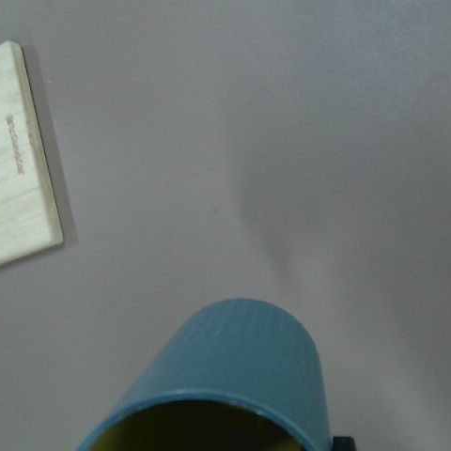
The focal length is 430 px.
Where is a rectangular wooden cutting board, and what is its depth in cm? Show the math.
Position in the image: (24, 227)
Edge pixels: (25, 70), (25, 255)
Apparent size = 255 - 70 = 185 px
Actual size ≈ 21.5 cm
Depth = focal length × actual size / apparent size = 430 × 21.5 / 185 = 50.0 cm
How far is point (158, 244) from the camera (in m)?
0.451
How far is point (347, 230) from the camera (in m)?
0.380
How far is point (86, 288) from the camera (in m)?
0.485
